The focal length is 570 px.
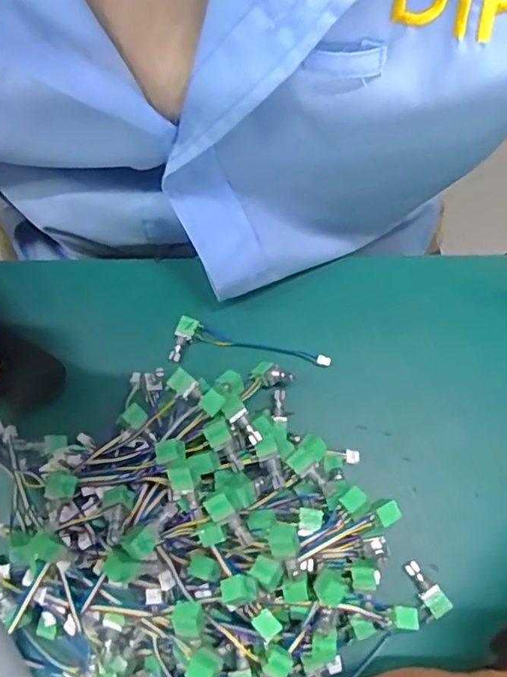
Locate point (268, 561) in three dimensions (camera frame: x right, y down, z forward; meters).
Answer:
(0.007, 0.103, 0.264)

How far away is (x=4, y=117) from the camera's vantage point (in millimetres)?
272

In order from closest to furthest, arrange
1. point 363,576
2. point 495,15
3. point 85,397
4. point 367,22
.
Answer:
point 495,15 < point 367,22 < point 363,576 < point 85,397

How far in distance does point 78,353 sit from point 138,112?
0.160 meters

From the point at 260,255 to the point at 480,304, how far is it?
5.85 inches

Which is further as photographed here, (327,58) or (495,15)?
(327,58)

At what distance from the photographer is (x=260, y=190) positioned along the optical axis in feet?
1.011

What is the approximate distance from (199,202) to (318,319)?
0.114 meters

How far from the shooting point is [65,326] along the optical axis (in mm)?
354

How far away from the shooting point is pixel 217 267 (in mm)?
318

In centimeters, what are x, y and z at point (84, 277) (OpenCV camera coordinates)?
(-10.9, -3.9, 36.6)

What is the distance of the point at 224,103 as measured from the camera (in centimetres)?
23.1

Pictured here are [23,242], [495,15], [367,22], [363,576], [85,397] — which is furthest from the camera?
[23,242]

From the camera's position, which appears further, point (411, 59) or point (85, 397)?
point (85, 397)

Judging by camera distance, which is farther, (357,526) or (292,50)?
(357,526)

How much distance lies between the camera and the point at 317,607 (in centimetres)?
26.7

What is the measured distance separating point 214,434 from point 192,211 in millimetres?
118

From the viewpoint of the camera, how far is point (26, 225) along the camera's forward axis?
0.462 meters

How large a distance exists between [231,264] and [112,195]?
0.082 m

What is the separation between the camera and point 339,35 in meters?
0.214

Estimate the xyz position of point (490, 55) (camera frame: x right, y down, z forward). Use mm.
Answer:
(81, -97, 199)

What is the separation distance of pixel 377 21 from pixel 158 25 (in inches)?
3.78

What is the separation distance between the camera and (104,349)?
358 millimetres
